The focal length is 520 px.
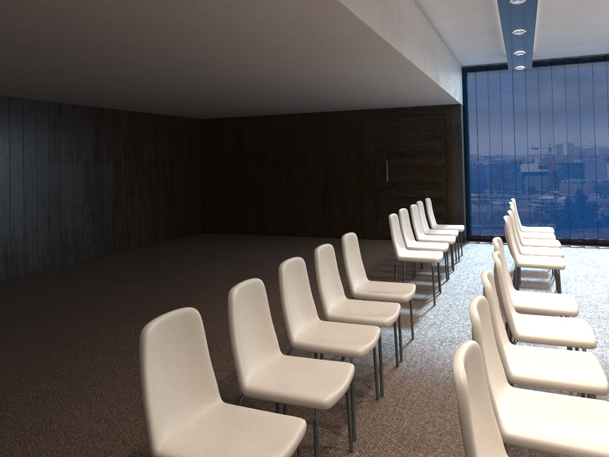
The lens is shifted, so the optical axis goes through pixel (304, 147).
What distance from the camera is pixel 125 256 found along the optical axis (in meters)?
8.59

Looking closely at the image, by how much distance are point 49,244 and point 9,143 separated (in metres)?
1.60

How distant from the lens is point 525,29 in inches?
229

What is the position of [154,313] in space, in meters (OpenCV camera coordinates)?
(-1.52, 1.67, 5.26)

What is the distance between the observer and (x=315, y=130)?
10.3m

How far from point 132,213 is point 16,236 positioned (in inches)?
90.6

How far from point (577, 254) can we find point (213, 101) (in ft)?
19.9

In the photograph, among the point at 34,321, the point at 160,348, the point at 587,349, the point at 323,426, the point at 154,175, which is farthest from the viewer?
the point at 154,175

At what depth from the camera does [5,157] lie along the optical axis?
7028 mm

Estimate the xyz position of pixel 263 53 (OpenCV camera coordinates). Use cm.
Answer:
(-37, -83, 461)

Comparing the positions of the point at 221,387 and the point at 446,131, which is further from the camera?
the point at 446,131

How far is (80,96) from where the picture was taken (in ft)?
23.7

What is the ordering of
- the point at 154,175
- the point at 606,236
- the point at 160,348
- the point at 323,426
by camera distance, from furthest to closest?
the point at 154,175 → the point at 606,236 → the point at 323,426 → the point at 160,348

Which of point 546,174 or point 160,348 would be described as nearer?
point 160,348

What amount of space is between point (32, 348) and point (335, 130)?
677cm

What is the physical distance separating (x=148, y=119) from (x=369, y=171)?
4.24 m

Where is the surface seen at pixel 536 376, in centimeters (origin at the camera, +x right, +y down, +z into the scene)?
(109, 107, 244)

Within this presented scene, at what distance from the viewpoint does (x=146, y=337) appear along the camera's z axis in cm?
195

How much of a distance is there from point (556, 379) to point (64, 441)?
2571mm

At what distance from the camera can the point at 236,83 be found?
632cm

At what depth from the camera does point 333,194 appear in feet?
33.2

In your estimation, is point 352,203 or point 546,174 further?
point 352,203

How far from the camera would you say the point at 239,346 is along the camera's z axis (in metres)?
2.48
